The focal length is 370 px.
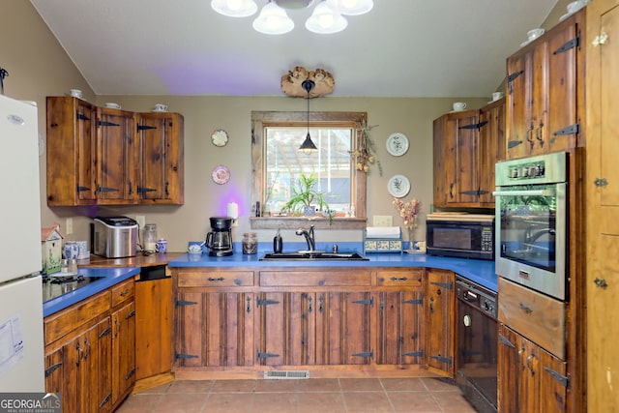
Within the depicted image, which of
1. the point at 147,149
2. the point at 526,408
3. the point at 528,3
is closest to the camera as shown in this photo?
the point at 526,408

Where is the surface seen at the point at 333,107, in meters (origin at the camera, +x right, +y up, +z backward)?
(0.23, 0.94, -3.51)

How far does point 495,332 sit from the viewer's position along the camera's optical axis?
2199mm

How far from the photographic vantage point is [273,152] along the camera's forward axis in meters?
3.59

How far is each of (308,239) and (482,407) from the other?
5.87 ft

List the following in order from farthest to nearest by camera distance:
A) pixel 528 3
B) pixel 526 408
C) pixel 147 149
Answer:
pixel 147 149
pixel 528 3
pixel 526 408

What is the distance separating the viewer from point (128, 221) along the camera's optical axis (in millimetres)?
3141

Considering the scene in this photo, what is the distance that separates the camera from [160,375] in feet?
9.34

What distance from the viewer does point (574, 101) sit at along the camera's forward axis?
1.57m

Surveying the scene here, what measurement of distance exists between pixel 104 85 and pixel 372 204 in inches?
106

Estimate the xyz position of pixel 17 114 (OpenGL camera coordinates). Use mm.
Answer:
(-1064, 335, -1345)

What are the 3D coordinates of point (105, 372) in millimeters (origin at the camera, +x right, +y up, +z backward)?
(-1270, -1038, -2299)

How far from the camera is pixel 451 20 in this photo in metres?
2.74

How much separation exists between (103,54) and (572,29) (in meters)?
3.17

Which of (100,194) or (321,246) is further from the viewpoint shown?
(321,246)

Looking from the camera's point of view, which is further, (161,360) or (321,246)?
(321,246)

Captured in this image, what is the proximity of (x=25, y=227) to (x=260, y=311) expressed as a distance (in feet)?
6.10

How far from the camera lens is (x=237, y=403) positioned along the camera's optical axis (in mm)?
2607

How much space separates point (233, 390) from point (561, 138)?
8.72 ft

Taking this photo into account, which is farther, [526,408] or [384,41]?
[384,41]

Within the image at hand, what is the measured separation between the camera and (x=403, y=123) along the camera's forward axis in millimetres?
3541

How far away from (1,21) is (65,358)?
2.07 meters

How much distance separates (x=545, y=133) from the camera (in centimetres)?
174
